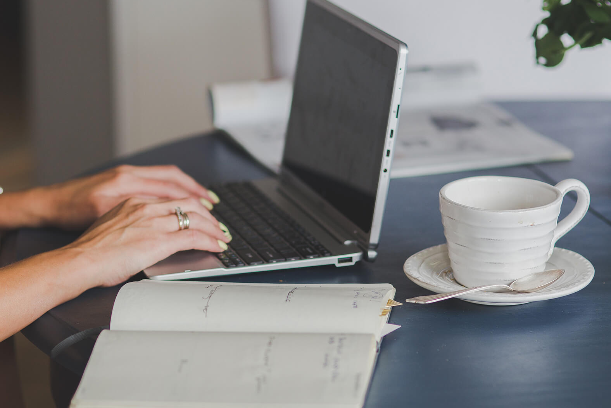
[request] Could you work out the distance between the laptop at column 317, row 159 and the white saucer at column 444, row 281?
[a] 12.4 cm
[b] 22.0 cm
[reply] b
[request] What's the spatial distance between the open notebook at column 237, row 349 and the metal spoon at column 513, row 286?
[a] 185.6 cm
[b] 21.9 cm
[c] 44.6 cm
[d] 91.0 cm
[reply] b
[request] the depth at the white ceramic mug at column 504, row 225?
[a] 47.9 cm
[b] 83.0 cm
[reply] b
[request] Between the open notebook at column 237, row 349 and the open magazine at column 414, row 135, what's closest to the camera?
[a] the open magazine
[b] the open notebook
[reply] b
